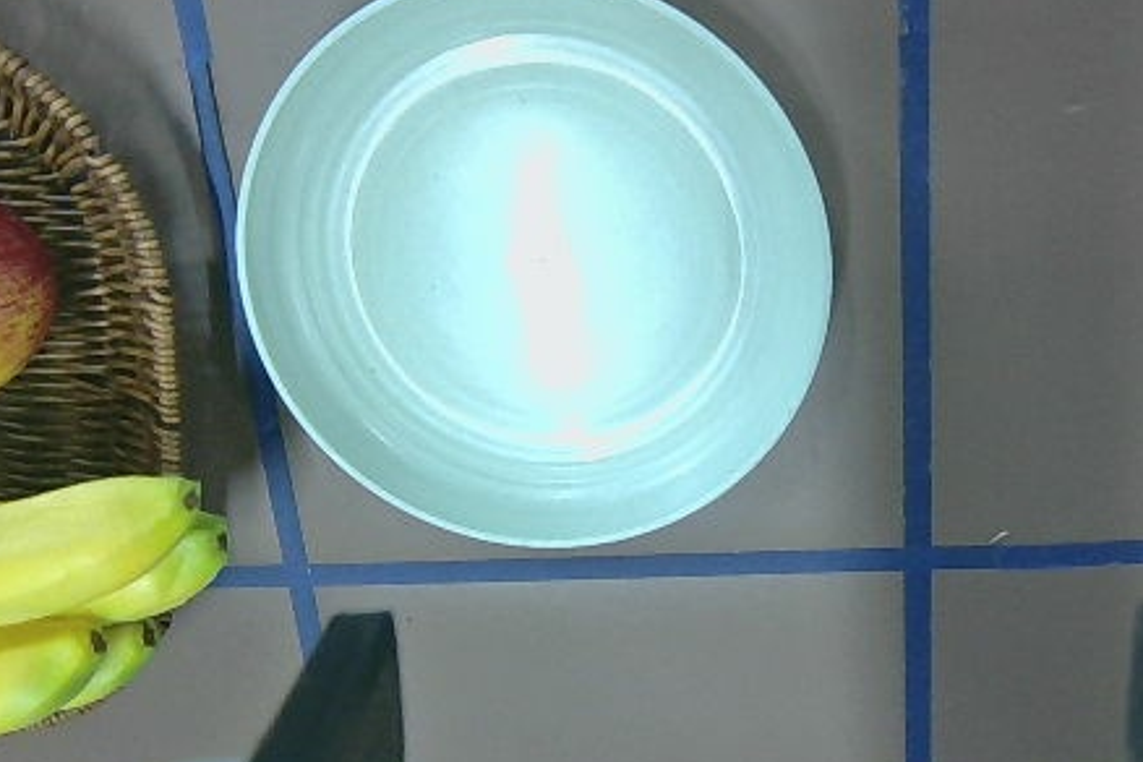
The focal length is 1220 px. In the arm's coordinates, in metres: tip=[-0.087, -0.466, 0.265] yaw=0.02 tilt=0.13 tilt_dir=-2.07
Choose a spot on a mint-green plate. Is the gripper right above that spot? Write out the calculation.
Mint-green plate: at (536, 272)
Where the gripper would land: (776, 213)
Gap right in the picture ~ -0.081 m
Gap up in the picture ~ -0.022 m
Picture right, in the arm's axes = (cos(yaw), sin(yaw)) = (cos(0.02), sin(0.02)) = (1.000, 0.020)
Picture up, in the arm's axes = (-sin(yaw), cos(yaw)) = (-0.020, 1.000)
Move = gap right * picture right + gap up * picture up = -0.081 * (1.000, 0.020) + (-0.022) * (-0.020, 1.000) = (-0.081, -0.024) m
Goal = tip + move = (-0.087, -0.466) + (-0.081, -0.024) = (-0.168, -0.490) m
Distance to move = sqrt((-0.081)**2 + (-0.024)**2) = 0.084 m
Lined up (within 0.02 m)? 0.084 >= 0.02, so no
